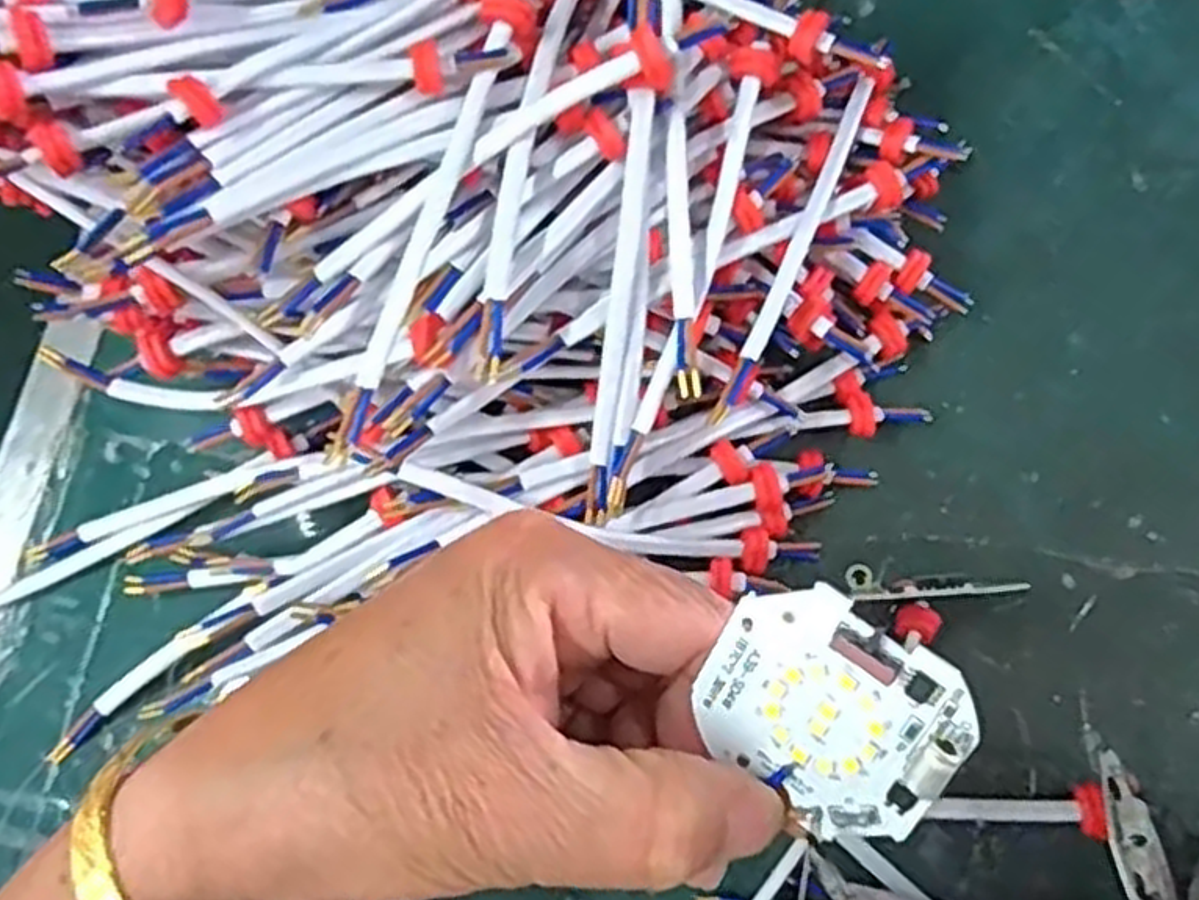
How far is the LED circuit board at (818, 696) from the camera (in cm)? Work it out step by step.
Opposite edges: (715, 640), (943, 791)
Physical size ≈ 4.9 cm
Size in pixels = √((943 − 715)² + (791 − 640)²) = 273 px
Focal length ≈ 1020 px
Depth = focal length × physical size / size in pixels = 1020 × 4.9 / 273 = 18.3 cm
